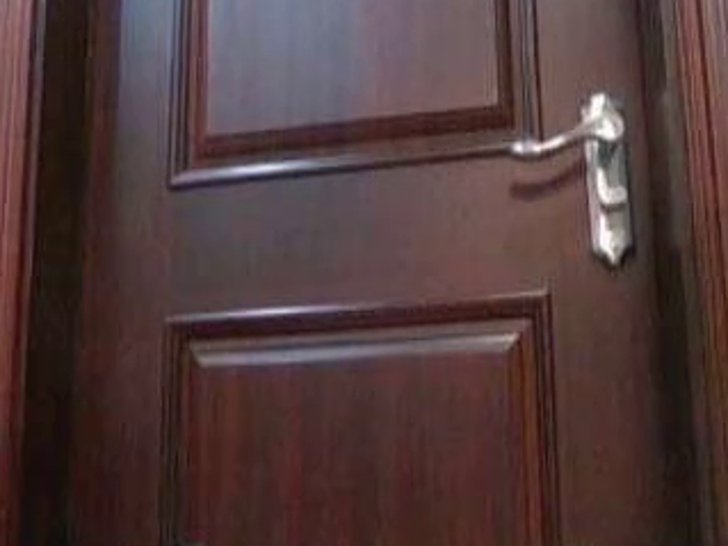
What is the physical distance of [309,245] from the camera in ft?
2.865

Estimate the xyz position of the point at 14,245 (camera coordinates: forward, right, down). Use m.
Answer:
(0.816, -0.389, -0.022)

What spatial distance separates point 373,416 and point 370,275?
0.122 m

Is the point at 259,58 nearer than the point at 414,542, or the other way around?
the point at 414,542

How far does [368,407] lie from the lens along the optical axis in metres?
0.829

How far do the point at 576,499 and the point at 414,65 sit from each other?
41.6 centimetres

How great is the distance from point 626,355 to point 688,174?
6.20 inches

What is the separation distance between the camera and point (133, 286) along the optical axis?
0.898m

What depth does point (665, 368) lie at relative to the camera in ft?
2.531

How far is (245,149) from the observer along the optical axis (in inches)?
35.79

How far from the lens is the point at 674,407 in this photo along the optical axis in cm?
75.0

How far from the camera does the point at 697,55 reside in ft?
2.403

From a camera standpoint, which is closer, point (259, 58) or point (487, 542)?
point (487, 542)

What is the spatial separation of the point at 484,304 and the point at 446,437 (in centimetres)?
11.8

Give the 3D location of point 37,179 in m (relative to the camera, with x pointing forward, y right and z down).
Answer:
(0.842, -0.373, -0.080)

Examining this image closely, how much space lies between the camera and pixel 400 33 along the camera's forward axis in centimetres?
90.6

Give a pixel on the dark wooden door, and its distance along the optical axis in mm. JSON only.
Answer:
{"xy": [364, 220], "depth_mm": 869}
